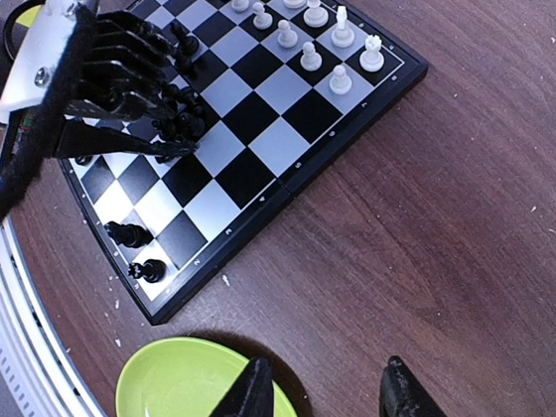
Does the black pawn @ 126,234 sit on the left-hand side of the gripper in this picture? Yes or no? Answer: Yes
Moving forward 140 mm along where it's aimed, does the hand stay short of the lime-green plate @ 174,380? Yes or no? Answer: No
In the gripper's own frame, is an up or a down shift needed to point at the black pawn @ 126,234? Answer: Down
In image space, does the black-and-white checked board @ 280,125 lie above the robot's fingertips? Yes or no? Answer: Yes
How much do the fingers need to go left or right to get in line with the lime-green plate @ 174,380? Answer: Left 111 mm
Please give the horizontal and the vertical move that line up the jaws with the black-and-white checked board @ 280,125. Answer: Left 30 mm, then up 36 mm
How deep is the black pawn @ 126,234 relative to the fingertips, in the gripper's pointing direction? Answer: 119 mm
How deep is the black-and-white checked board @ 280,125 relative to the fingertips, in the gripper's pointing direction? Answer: 169 mm
